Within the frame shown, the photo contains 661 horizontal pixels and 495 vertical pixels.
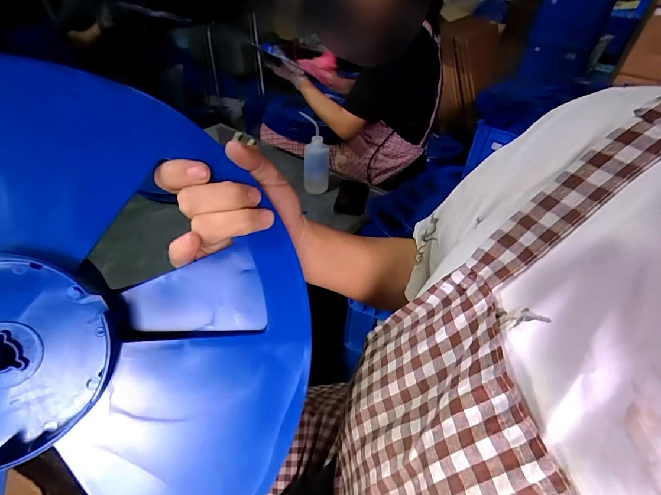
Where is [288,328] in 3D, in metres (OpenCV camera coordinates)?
(-0.027, 0.053, 0.229)

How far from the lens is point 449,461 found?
0.175 m

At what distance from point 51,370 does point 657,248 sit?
29.6 centimetres

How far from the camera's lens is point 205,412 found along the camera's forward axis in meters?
0.209

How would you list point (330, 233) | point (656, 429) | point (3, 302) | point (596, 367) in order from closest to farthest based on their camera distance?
point (656, 429) → point (596, 367) → point (3, 302) → point (330, 233)

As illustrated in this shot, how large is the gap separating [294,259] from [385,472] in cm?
14.5

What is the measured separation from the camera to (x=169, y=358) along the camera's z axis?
0.674 ft

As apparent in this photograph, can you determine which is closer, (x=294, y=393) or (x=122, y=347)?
(x=122, y=347)

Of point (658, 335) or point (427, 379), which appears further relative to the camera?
point (427, 379)

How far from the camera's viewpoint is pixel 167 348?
205mm

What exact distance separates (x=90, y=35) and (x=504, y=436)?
239.3 centimetres

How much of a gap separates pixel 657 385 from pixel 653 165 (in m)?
0.103

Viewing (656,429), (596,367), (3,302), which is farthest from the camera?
(3,302)

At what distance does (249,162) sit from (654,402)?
0.234 metres

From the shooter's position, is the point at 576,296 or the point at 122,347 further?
the point at 122,347

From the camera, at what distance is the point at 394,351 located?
0.823 ft

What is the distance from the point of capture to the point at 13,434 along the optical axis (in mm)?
177

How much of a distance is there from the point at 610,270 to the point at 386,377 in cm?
14.7

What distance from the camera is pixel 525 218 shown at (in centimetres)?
20.2

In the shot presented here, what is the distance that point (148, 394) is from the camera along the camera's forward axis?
0.200m

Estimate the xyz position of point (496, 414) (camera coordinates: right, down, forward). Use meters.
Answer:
(0.080, 0.081, 0.168)

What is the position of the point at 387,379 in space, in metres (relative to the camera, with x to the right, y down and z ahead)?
(0.040, 0.092, 0.242)

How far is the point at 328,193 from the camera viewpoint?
1.054 metres
